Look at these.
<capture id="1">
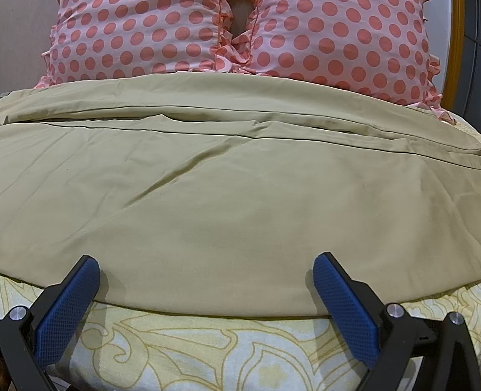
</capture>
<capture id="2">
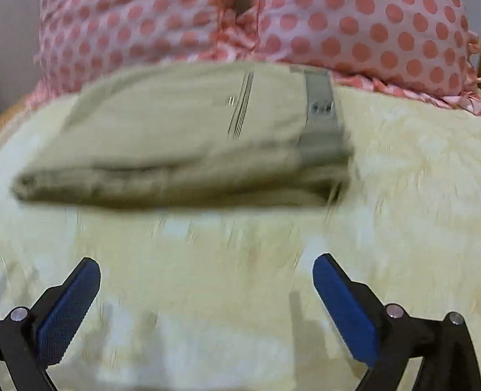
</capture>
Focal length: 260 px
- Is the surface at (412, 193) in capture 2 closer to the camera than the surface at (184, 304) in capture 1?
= no
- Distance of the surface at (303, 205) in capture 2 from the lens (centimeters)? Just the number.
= 18.1
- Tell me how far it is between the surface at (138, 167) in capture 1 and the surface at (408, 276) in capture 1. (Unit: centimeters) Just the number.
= 19.3
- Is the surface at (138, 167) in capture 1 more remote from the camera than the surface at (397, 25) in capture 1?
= no
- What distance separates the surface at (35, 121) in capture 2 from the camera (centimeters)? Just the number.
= 35.4
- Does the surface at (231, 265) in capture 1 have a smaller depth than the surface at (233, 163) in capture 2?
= yes
